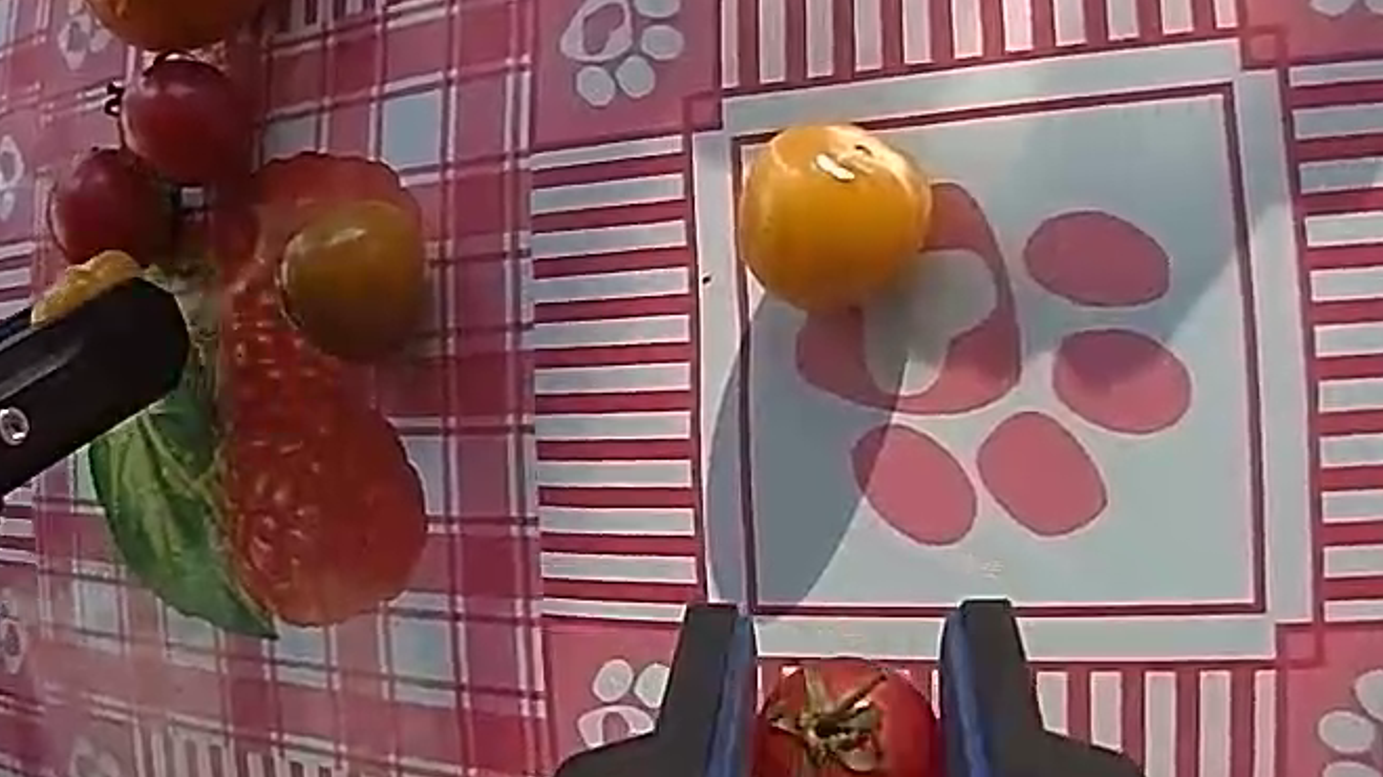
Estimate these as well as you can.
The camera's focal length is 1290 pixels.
Toward the lone yellow tomato at (836, 217) in the image: is the red cherry tomato at (846, 752) moved up or down?

up

Is the lone yellow tomato at (836, 217) wider than 9 millimeters in width?

Yes.

